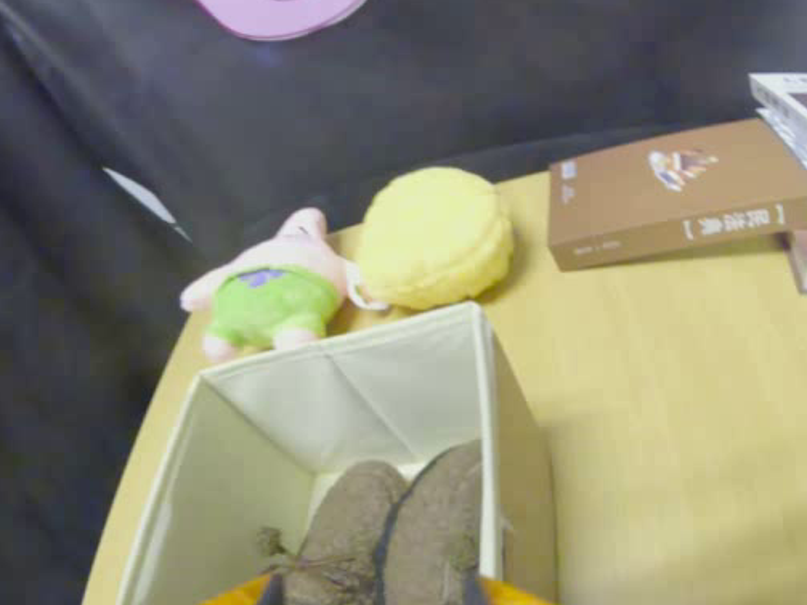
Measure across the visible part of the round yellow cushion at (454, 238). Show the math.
True size ≈ 14.4 cm
Endpoints: (361, 238), (512, 238)
Size in pixels = 512 - 361 = 151 px
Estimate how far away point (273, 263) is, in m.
0.528
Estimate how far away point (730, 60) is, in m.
0.493
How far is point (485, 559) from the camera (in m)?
0.180
